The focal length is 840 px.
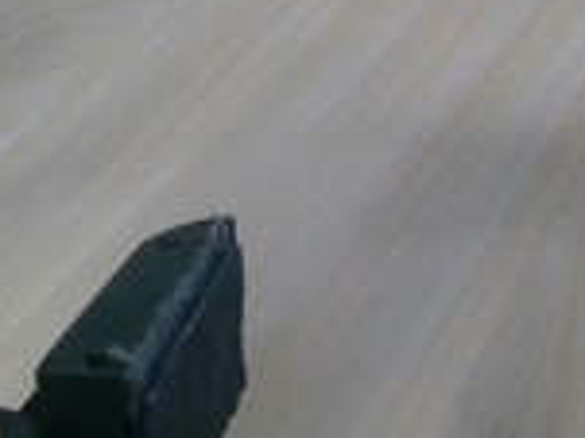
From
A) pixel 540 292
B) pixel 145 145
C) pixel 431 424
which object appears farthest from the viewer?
pixel 145 145

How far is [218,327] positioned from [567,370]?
0.113m

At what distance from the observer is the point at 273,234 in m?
0.207

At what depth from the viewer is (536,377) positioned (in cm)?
18.0

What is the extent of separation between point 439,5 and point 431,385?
14.0 centimetres

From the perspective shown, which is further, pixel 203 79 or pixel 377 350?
pixel 203 79

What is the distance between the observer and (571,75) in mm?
247

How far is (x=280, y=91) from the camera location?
0.242 meters

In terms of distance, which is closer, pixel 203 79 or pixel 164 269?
pixel 164 269

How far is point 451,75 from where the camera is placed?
0.809 ft

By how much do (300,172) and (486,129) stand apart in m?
0.055

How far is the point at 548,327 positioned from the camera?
18.8cm

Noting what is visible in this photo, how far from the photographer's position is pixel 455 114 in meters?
0.236

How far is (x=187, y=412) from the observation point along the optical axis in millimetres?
83

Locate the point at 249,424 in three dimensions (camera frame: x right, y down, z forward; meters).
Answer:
(-0.008, 0.042, 0.174)

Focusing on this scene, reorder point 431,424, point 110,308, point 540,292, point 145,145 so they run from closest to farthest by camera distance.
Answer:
point 110,308, point 431,424, point 540,292, point 145,145

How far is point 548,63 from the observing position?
0.251m

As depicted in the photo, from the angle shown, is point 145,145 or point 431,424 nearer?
point 431,424

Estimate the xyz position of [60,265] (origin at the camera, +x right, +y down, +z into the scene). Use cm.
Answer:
(-5.2, 1.1, 20.2)

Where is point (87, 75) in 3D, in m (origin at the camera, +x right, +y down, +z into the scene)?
(-0.057, -0.040, 0.246)

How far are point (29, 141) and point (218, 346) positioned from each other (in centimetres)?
15.0

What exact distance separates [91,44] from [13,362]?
107 millimetres
